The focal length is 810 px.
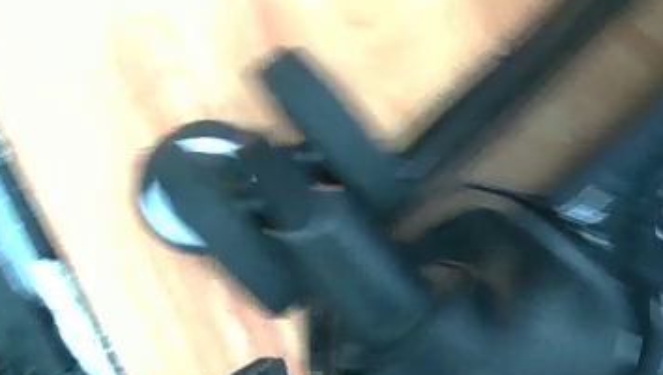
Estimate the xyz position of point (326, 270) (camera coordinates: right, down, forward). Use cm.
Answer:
(0.0, 2.0, 19.0)

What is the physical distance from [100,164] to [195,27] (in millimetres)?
75

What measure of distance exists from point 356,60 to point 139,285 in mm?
147

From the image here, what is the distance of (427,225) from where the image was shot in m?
0.205

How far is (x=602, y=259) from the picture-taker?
0.613 feet

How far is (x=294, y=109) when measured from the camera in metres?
0.214

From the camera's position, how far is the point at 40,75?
38.4 centimetres

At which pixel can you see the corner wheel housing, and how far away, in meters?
(495, 336), 0.186 meters

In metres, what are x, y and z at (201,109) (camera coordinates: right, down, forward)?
(-0.057, -0.035, 0.393)

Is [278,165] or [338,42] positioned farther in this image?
[338,42]

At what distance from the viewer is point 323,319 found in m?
0.200

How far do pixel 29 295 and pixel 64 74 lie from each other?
0.099 meters

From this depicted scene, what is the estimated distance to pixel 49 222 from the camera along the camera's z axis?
1.272ft

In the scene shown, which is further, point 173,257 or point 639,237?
point 173,257

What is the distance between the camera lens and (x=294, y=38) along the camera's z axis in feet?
1.299

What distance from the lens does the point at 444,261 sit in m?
0.199

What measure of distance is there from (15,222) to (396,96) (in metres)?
0.180
